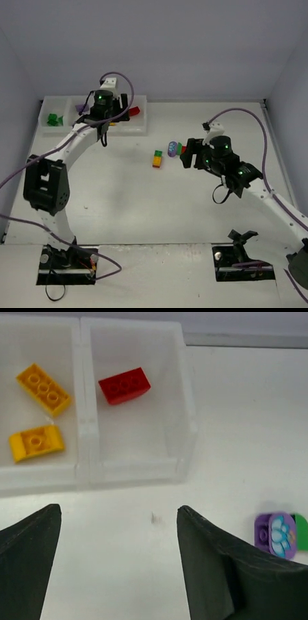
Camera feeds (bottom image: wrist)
**Question:** What would you say the width of the red lego @ (124, 384) is (centimetres)? Tell me briefly.
**Answer:** Just about 4 cm.

**Question:** At what distance from the camera does the red lego @ (124, 384) appear (centimetres)? Tell me briefly.
**Answer:** 35 cm, roughly.

**Question:** how big is the red lego @ (124, 384) lengthwise
Use centimetres. Tell me briefly.
**Answer:** 6 cm, roughly.

